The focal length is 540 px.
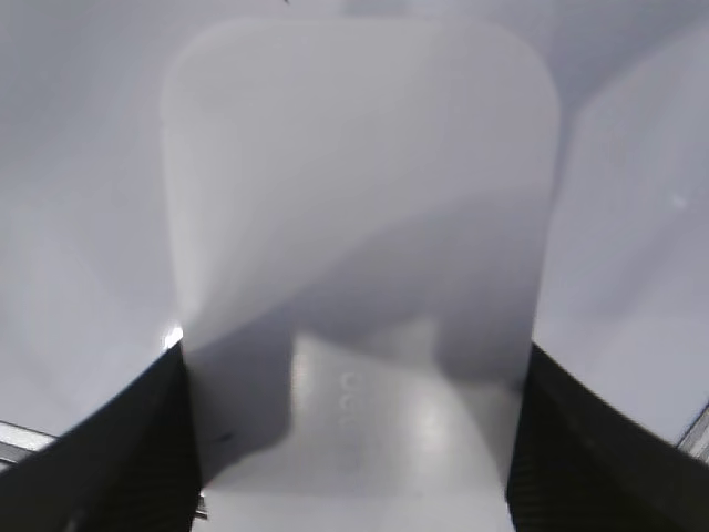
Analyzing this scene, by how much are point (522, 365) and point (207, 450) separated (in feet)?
0.200

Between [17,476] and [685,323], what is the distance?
213 millimetres

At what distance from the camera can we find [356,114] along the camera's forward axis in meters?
0.084

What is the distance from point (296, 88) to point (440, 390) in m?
0.060

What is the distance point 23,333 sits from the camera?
208 mm

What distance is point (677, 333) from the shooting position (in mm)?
206

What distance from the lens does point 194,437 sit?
100 mm

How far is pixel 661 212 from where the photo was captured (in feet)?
0.615

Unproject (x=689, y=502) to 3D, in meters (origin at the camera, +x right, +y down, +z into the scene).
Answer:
(0.037, 0.029, 0.061)

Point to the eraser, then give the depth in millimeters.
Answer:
(355, 188), 88 millimeters

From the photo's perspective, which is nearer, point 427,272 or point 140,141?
point 427,272

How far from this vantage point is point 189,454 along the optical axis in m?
0.098

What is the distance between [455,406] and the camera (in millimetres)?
103

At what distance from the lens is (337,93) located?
8.3 cm

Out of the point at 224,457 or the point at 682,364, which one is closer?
the point at 224,457

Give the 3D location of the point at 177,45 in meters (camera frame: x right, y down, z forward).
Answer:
(-0.055, -0.061, 0.168)

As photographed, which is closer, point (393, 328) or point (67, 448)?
point (67, 448)

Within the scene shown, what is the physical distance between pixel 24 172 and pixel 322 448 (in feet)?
0.476
